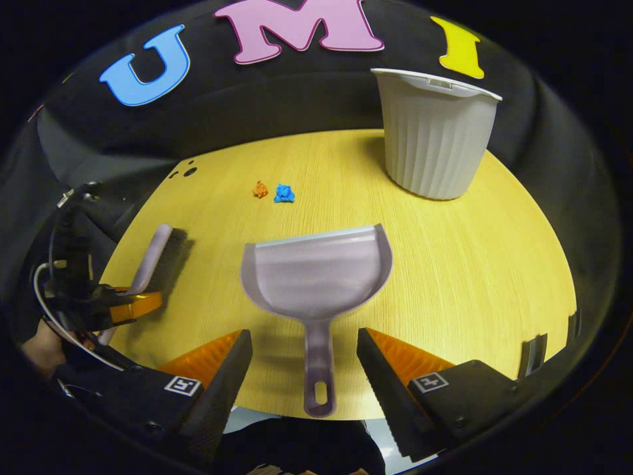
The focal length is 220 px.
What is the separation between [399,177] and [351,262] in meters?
0.21

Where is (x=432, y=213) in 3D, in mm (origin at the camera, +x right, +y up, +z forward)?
(199, 47, 322)

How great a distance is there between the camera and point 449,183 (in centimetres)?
29.8

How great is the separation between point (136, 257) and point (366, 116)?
0.74 meters

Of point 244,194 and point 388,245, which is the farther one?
point 244,194

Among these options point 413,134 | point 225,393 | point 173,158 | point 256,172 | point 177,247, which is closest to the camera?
point 225,393

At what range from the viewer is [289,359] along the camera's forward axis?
0.21 meters

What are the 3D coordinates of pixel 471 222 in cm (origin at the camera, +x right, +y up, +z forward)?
(27.1, 3.1, 29.6)

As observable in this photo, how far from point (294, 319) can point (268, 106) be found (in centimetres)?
59.4

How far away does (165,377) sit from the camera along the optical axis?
0.182 feet

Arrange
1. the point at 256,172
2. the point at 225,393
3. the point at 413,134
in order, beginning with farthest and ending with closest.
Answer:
1. the point at 256,172
2. the point at 413,134
3. the point at 225,393

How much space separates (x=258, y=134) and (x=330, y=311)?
1.992 feet

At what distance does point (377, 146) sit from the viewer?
1.600 feet

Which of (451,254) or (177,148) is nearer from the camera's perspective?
(451,254)

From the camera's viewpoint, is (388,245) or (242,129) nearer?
(388,245)

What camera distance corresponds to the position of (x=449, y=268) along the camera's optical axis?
0.25 m

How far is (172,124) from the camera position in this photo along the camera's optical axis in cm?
46.4

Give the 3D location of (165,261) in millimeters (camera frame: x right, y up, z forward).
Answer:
(-294, -52, 335)

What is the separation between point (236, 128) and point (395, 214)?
54.7cm

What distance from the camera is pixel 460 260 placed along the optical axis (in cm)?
25.7

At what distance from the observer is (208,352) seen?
98mm

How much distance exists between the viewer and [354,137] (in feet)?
1.76

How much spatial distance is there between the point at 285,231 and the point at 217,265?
5.14 inches
